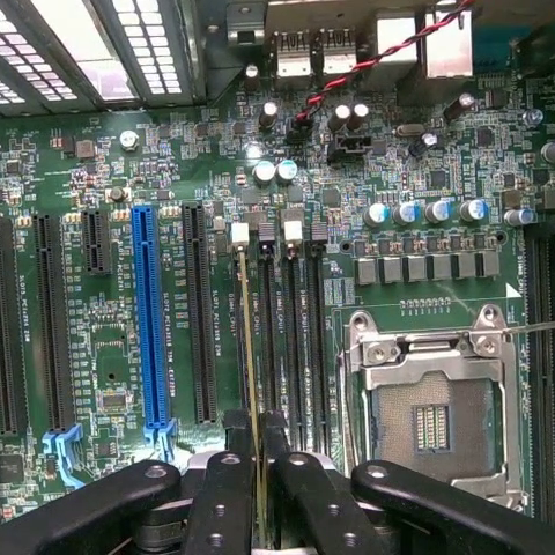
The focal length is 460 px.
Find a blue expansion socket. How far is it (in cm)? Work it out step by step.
Pixel: (160, 424)
Edge pixels: (145, 205), (161, 449)
Size in pixels = √((161 - 145)² + (449 - 205)²) = 245 px
Physical size ≈ 9.9 cm
Depth = focal length · physical size / size in pixels = 460 · 9.9 / 245 = 18.6 cm
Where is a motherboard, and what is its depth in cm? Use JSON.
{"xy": [155, 263], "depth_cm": 18.6}
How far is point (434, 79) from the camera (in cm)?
16.6
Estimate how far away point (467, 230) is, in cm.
19.4
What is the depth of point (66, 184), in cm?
19.3
